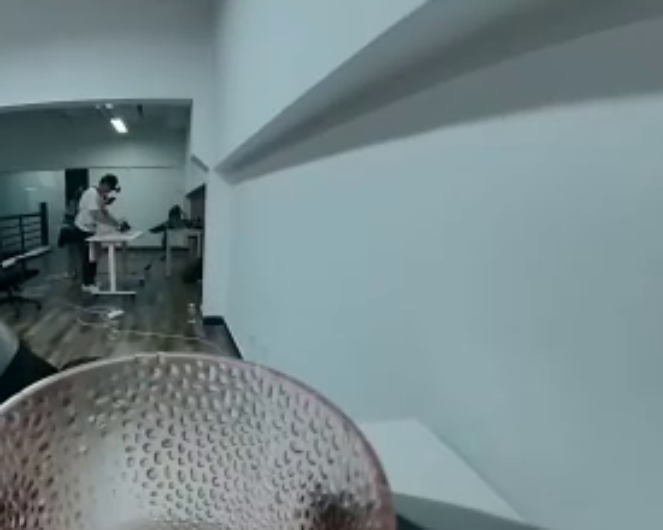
camera range gap the spot at 191,203 over the spot at 63,177 ... 1.11 m
depth to the spot at 121,25 ... 2.65 m
the spot at 133,398 observed depth ... 0.09 m
the spot at 83,268 vs the spot at 54,487 depth delta ... 3.72 m
camera-to-spot at 358,136 distance ... 1.15 m
